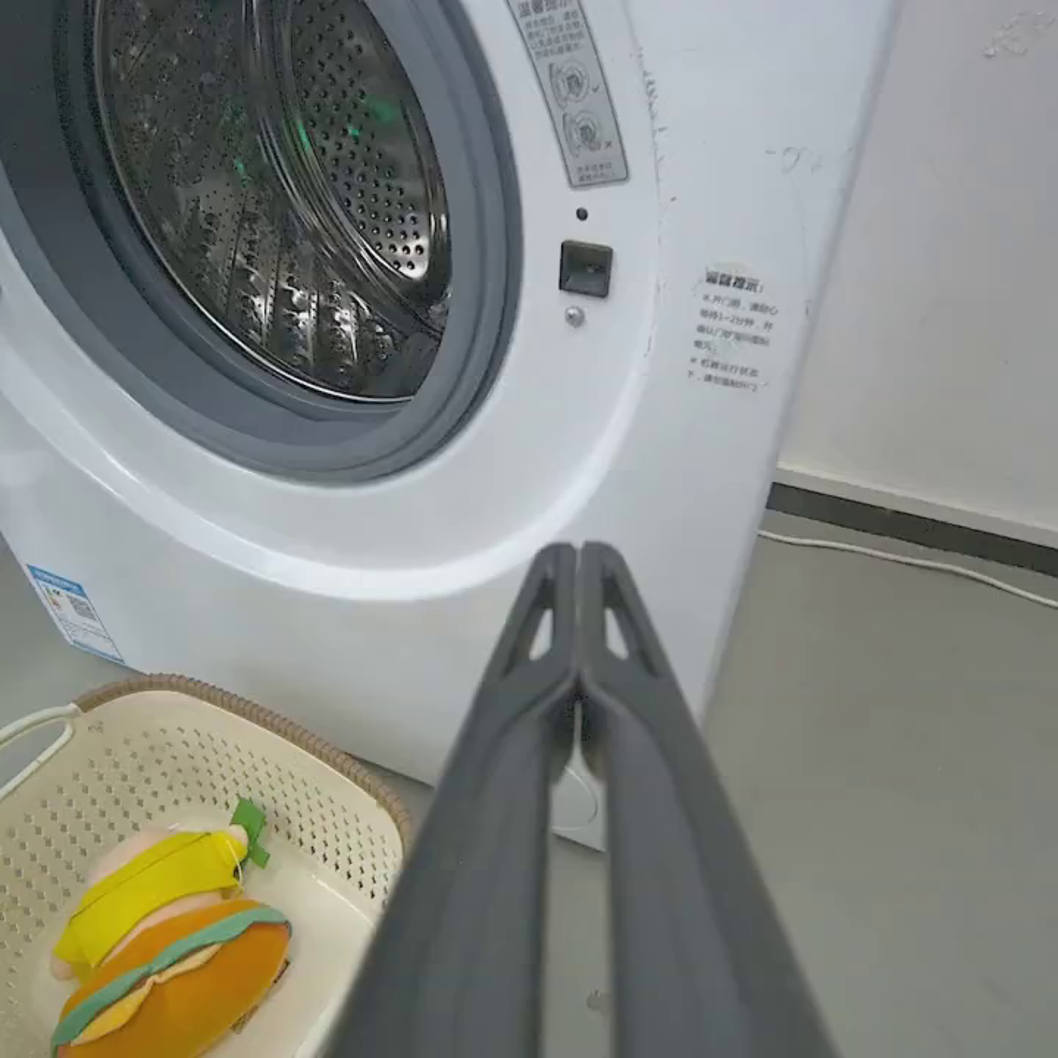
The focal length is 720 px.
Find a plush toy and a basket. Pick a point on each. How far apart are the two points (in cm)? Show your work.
Plush toy: pixel (175, 945), depth ~ 44.2 cm
Basket: pixel (169, 747), depth ~ 56.4 cm
Gap across the image ~ 11.0 cm
Depth gap = 56.4 - 44.2 = 12.2 cm
Distance = sqrt(gap across the image**2 + depth gap**2) = sqrt(11.0**2 + 12.2**2) = 16.4 cm
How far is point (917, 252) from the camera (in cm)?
71.6
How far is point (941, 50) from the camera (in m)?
0.618
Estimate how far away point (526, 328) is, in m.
0.337
